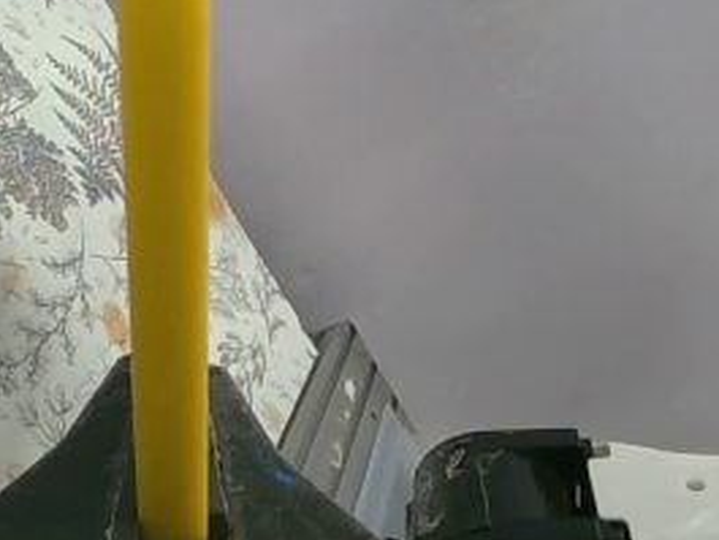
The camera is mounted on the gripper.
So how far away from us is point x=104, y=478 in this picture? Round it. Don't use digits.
Ten centimetres
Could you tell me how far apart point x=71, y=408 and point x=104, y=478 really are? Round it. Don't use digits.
Thirty-two centimetres
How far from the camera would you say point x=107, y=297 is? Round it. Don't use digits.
Forty-seven centimetres
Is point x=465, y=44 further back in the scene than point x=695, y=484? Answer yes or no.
Yes
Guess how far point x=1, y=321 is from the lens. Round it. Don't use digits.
Thirty-nine centimetres
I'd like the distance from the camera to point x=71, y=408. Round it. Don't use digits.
Forty-one centimetres
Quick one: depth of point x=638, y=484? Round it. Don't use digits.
Forty-two centimetres
